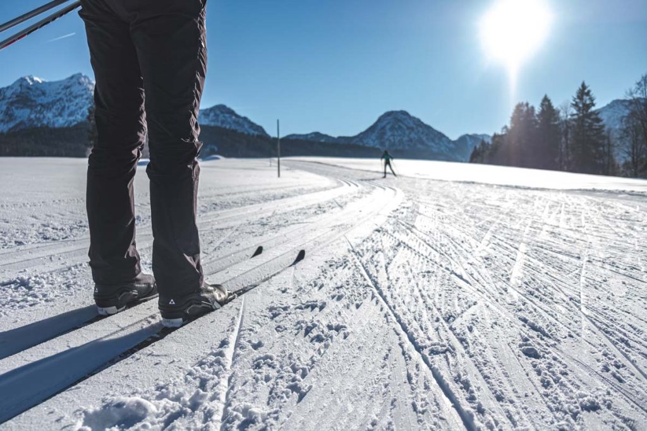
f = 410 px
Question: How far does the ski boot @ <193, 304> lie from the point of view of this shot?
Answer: about 146 cm

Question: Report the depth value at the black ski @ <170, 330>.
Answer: about 145 cm

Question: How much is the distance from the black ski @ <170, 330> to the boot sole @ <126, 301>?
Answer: about 22 cm

